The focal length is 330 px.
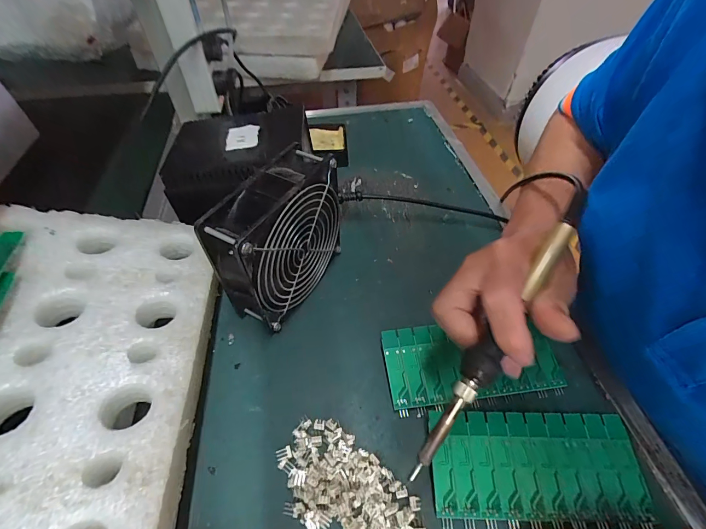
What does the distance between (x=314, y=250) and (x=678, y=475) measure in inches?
12.20

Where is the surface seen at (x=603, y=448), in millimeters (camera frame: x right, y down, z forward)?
(174, 128, 232)

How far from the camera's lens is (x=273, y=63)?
0.62 meters

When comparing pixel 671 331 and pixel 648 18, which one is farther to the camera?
pixel 648 18

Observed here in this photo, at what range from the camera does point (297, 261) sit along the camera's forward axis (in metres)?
0.28

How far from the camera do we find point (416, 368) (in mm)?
272

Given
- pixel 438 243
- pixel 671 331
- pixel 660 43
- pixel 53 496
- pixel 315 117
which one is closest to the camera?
pixel 53 496

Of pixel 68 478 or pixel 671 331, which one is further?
pixel 671 331

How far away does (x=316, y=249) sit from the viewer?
11.85 inches

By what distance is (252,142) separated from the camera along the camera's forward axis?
33.1 cm

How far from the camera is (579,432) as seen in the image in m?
0.24

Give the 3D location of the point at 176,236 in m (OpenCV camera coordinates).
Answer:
(-0.161, -0.026, 0.305)

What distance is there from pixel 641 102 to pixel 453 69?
255.2 centimetres

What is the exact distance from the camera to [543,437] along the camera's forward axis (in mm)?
237

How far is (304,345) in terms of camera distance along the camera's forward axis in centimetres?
29.3

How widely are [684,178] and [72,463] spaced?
1.233ft

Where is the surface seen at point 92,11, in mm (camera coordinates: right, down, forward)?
(-552, -535, 707)

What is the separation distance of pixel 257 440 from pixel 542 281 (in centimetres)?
22.6

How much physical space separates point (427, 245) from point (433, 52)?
8.727ft

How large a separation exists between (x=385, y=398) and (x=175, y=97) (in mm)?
468

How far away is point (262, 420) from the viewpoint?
0.836ft

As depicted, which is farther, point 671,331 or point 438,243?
point 438,243

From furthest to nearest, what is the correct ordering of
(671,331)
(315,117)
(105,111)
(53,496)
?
1. (105,111)
2. (315,117)
3. (671,331)
4. (53,496)
